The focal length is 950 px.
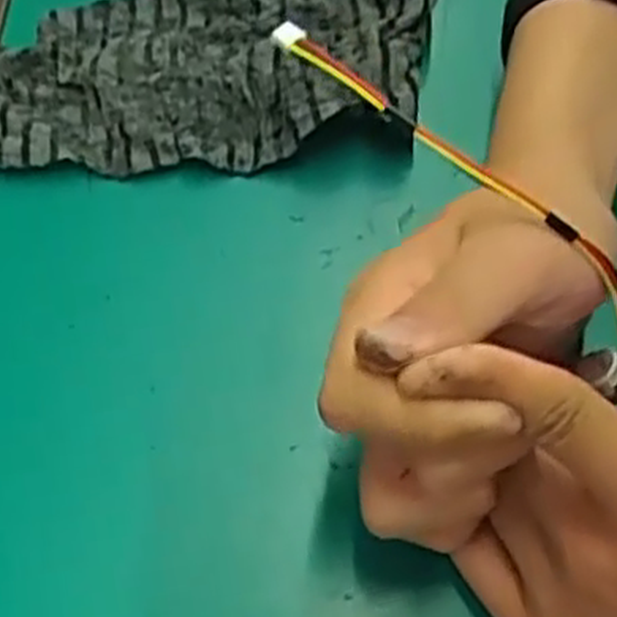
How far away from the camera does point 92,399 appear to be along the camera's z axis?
34.6 cm

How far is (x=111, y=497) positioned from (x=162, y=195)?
0.417 feet

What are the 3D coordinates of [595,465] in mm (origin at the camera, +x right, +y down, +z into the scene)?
(74, 41, 247)

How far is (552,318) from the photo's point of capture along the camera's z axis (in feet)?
0.887

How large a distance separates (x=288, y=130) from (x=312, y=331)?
0.082 m

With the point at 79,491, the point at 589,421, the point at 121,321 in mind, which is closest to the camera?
the point at 589,421

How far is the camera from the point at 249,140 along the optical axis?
39.4 cm

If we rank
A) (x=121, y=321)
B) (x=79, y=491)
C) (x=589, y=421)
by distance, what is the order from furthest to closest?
(x=121, y=321) > (x=79, y=491) > (x=589, y=421)

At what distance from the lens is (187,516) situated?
1.070 ft

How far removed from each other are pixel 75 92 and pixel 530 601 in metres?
0.270

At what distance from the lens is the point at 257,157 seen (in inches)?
15.45

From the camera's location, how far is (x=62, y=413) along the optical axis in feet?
1.119

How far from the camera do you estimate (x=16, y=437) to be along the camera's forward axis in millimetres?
335

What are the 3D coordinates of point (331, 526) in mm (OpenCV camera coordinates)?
(8, 75, 322)

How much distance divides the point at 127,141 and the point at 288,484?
6.10 inches

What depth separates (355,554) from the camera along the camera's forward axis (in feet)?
1.042

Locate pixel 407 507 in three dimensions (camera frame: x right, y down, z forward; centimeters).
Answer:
(2.8, 5.7, 27.1)

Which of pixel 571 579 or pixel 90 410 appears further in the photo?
pixel 90 410

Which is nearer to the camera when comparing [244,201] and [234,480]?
[234,480]

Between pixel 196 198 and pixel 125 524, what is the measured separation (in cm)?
13.6

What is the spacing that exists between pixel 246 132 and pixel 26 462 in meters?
0.158

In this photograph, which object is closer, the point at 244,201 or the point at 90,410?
the point at 90,410

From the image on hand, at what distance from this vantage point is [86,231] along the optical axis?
37.8 cm
